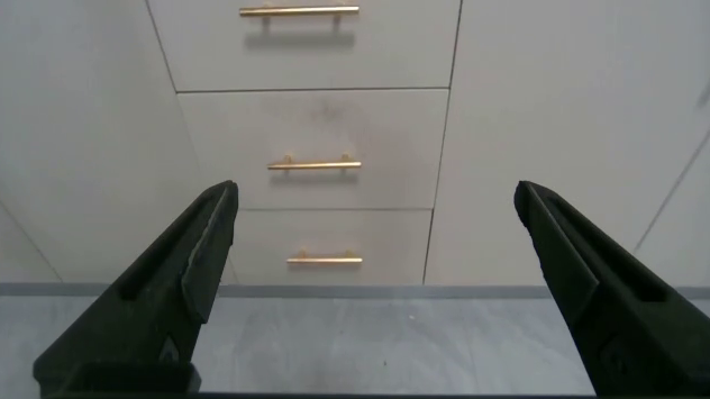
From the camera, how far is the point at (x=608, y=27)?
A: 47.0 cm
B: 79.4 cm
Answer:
A
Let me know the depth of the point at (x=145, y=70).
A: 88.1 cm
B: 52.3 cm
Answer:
B
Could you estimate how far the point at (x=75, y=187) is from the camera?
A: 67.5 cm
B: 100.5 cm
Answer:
A
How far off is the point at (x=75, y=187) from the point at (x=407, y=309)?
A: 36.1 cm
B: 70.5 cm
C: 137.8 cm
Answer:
B
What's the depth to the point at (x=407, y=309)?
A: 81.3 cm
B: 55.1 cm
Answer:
A
